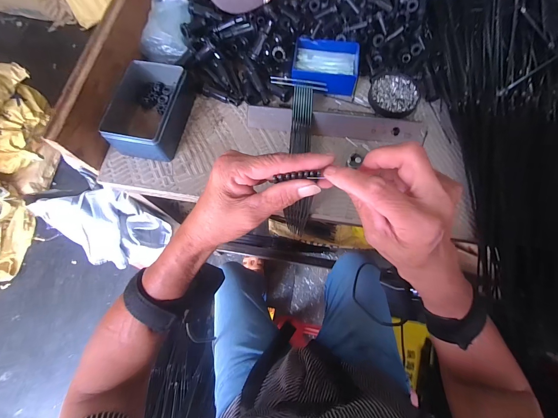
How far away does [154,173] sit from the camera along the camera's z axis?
46.2 centimetres

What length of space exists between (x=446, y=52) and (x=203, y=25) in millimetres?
428

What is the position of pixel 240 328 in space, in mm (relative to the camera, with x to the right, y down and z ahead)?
(-82, 253, 590)

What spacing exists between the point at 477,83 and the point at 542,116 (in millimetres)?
100

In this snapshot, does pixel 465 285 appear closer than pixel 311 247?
Yes

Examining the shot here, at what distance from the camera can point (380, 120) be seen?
46.7cm

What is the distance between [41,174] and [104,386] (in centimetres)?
137.0

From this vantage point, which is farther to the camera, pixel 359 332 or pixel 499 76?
pixel 359 332

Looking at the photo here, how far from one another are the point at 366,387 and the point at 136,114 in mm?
636

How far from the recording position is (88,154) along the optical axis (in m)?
0.44

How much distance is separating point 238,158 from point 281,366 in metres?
0.37

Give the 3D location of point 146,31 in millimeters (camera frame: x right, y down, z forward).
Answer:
(-240, -322, 507)

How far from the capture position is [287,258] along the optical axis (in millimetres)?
1187

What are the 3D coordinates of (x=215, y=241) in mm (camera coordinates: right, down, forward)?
(-55, 28, 240)

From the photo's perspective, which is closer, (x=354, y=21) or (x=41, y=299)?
(x=354, y=21)

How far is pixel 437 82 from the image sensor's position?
1.589 feet

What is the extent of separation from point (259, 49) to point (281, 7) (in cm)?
7.9

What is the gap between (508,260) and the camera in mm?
389

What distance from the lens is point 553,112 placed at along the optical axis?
1.337 ft

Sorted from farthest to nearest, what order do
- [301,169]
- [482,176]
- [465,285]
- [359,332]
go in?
[359,332], [482,176], [465,285], [301,169]

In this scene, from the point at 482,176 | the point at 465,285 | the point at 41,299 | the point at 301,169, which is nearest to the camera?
the point at 301,169

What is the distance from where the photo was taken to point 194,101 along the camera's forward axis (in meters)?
0.51

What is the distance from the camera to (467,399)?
29.1 cm
